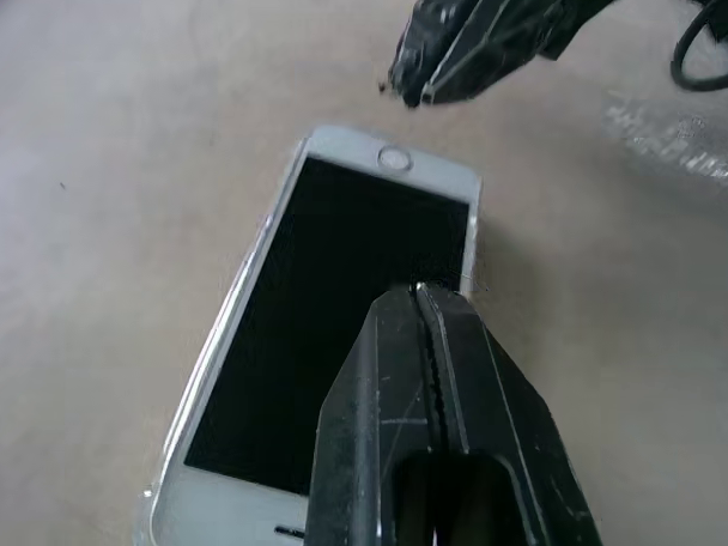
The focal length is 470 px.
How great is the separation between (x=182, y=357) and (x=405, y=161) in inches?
3.05

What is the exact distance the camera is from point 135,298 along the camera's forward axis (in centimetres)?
11.8

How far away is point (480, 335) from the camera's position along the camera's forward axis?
69 mm

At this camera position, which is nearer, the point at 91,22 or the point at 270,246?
the point at 270,246

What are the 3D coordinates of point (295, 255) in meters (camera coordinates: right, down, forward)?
(-0.017, -0.004, 0.115)

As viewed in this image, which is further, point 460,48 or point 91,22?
point 91,22

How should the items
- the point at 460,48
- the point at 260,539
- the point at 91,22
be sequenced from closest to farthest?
the point at 260,539 < the point at 460,48 < the point at 91,22

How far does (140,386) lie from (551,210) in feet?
0.442

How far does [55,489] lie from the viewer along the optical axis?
9.4cm

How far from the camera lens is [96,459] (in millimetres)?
99

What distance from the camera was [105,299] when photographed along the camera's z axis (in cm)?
11.6

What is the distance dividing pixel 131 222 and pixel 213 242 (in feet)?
0.076

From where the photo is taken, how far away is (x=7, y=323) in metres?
0.109

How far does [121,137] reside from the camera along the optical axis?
14.6cm

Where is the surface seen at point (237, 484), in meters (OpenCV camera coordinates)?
(-0.024, 0.040, 0.088)

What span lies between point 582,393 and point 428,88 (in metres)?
0.089

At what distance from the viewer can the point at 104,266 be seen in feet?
0.397

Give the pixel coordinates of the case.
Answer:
[147, 511]
